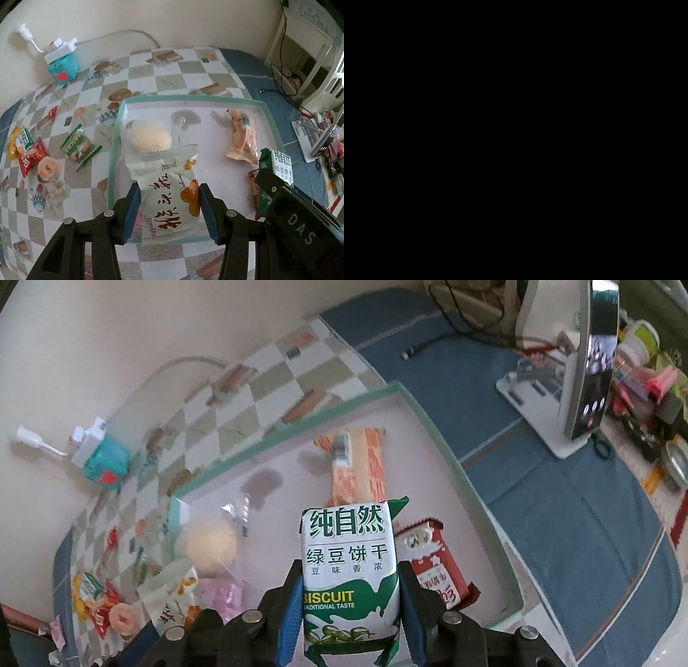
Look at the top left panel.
the depth at the small red candy near x=52, y=113?

About 251 millimeters

nearer the camera? the white cracker packet near x=167, y=190 or the orange-striped packet near x=244, y=137

The white cracker packet

How far back from the lens is the green-edged packet near x=80, y=147?

About 204 millimeters

depth of the shallow green-rimmed tray near x=271, y=121

About 232 millimeters

Looking at this photo, what's the depth of the point at x=96, y=150?

About 218 millimeters

If I'm looking through this camera, how far away is the point at x=150, y=209?

About 104 millimeters

The point at x=163, y=158 is how far from the camera?

About 117 millimeters

